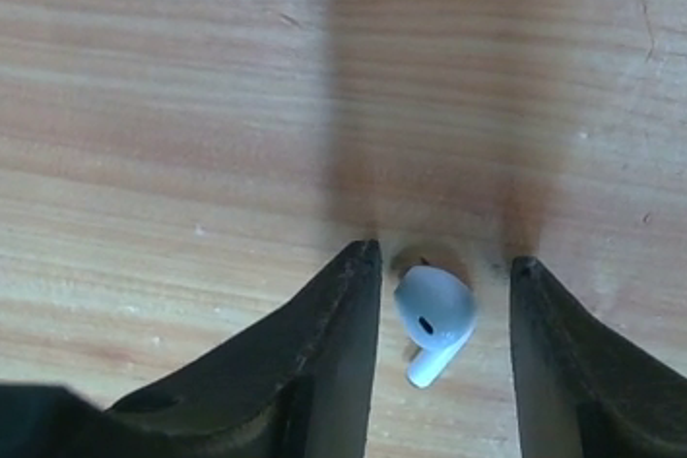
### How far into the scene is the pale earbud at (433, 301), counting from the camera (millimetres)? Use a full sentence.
From where the picture was taken, the pale earbud at (433, 301) is about 147 millimetres away.

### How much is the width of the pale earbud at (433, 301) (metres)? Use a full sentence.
A grasp on the pale earbud at (433, 301) requires a jaw opening of about 0.013 metres.

